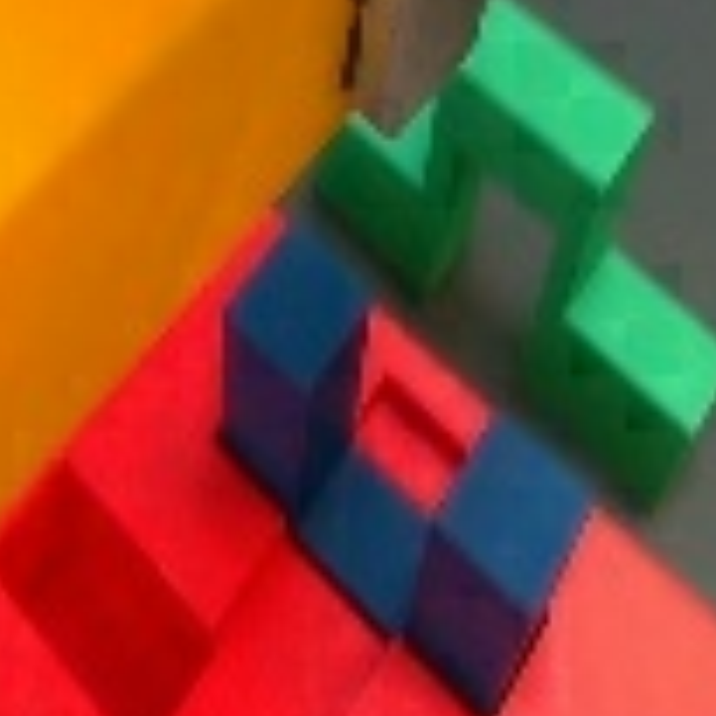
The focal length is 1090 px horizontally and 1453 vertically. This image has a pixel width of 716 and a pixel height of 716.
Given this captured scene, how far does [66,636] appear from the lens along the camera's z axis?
367 mm

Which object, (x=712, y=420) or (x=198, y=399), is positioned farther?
(x=712, y=420)

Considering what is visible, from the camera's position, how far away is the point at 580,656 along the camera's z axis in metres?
0.332

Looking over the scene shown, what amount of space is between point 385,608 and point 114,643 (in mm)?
91

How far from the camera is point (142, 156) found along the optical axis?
114 millimetres

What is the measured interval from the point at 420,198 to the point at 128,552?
14.6cm

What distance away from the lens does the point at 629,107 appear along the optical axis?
354 millimetres

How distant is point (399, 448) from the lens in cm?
36.4

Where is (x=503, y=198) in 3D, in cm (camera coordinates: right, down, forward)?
(6.0, -5.1, 46.1)

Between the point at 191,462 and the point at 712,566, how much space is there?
0.188m

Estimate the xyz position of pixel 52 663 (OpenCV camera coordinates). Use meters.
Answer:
(-0.088, 0.066, 0.315)

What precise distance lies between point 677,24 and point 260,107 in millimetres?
418

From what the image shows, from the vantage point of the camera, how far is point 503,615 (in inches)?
11.15

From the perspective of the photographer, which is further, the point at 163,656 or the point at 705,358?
the point at 705,358

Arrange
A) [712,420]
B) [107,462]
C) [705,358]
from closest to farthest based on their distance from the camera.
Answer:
[107,462] < [705,358] < [712,420]

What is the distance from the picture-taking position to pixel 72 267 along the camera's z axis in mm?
113

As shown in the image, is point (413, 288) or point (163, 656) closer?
point (163, 656)

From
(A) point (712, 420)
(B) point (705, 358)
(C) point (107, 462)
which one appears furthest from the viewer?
(A) point (712, 420)

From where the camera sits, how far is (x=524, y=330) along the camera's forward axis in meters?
0.438

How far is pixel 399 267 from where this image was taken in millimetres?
440

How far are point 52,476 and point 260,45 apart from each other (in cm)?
23.8

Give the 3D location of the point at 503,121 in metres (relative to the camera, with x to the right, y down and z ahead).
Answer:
(0.046, -0.057, 0.354)

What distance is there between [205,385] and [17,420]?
235 millimetres
